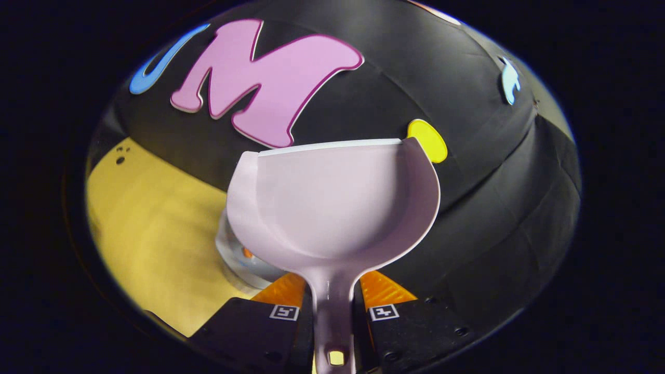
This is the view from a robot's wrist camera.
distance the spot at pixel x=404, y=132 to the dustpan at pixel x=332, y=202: 0.219 m
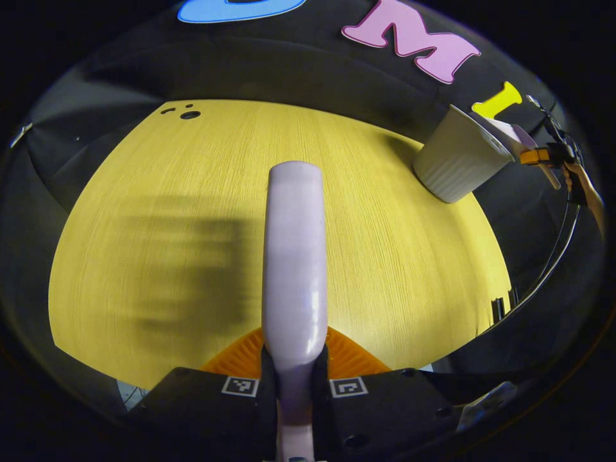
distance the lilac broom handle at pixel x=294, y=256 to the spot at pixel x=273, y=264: 0.013 m
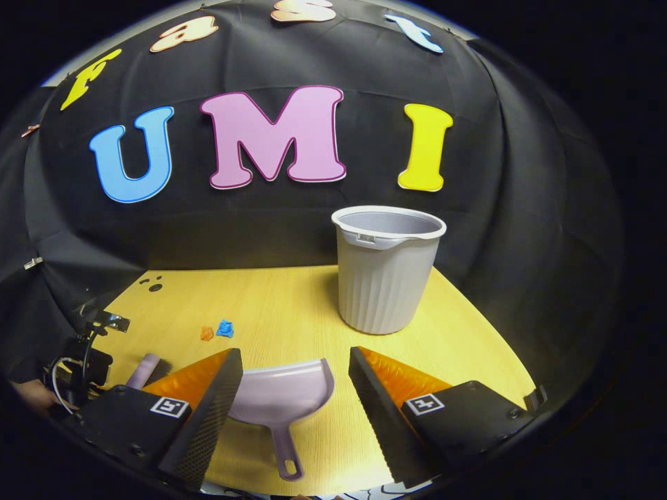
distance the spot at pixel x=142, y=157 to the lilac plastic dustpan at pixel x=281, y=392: 0.738 m
